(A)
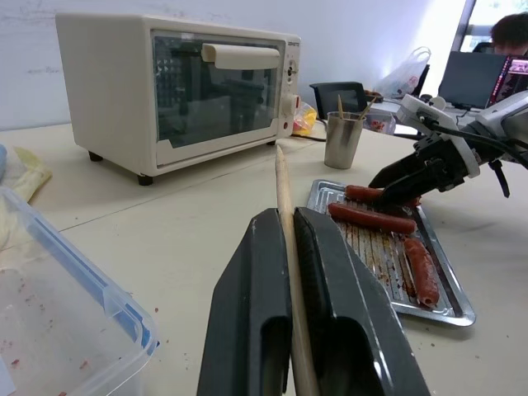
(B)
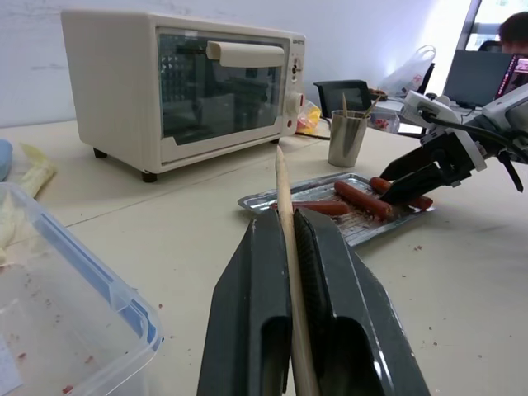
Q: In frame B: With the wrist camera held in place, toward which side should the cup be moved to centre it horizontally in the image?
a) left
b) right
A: a
